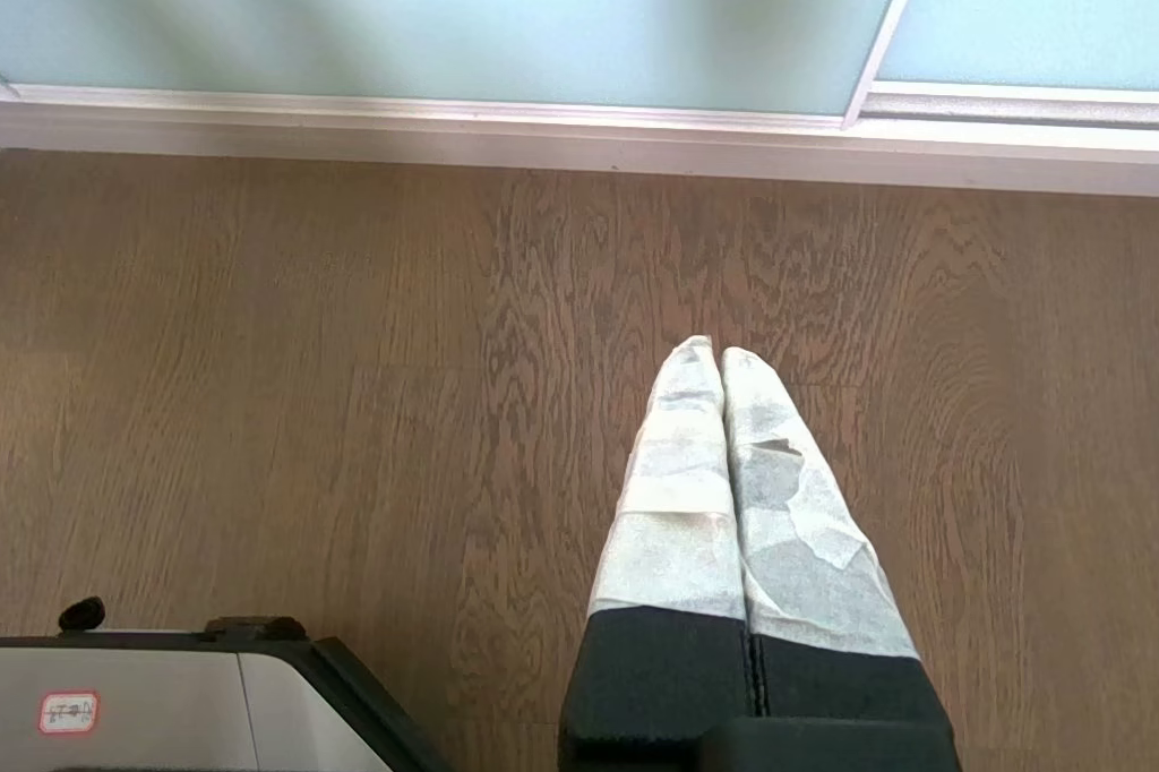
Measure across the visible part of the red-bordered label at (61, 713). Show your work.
Real size: about 3.4 cm
Opposite edges: (38, 714), (98, 712)
Apparent size = sqrt((98 - 38)^2 + (714 - 712)^2) = 60 px
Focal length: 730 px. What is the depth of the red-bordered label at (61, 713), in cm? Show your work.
Depth = focal length * real size / apparent size = 730 * 3.4 / 60 = 41.4 cm
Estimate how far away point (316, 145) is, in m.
0.75
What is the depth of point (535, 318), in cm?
73.6
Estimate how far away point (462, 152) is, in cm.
75.3
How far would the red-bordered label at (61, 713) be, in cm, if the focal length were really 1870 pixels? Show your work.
Depth = focal length * real size / apparent size = 1870 * 3.4 / 60 = 106.0 cm
